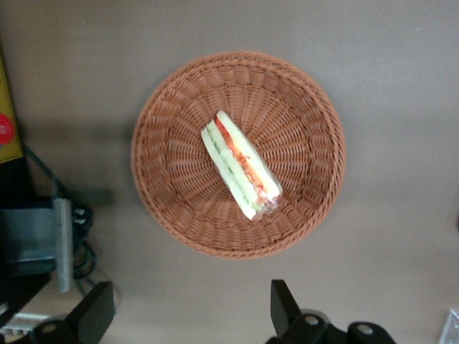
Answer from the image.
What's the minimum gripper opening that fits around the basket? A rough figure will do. 29 centimeters.
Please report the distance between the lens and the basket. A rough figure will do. 43 centimeters.
